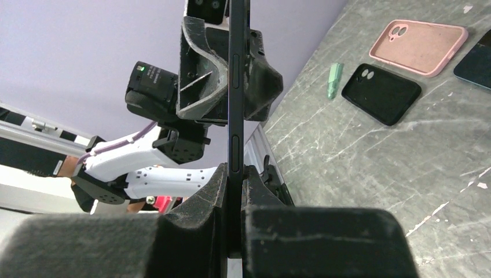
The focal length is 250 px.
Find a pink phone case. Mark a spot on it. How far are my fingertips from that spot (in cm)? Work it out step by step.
Where the fingertips would meet: pixel (240, 169), depth ~ 14.9 cm
Pink phone case: pixel (416, 46), depth ~ 40.6 cm
Forward = object depth - fingertip depth = 40.6 - 14.9 = 25.7 cm
Right of the fingertips ~ 27.7 cm
Down from the fingertips ~ -16.8 cm
Straight-line distance = sqrt(forward**2 + right**2 + down**2) = sqrt(25.7**2 + 27.7**2 + (-16.8)**2) = 41.4 cm
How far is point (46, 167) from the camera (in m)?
0.85
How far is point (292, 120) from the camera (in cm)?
66.5
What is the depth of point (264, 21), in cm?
64.9
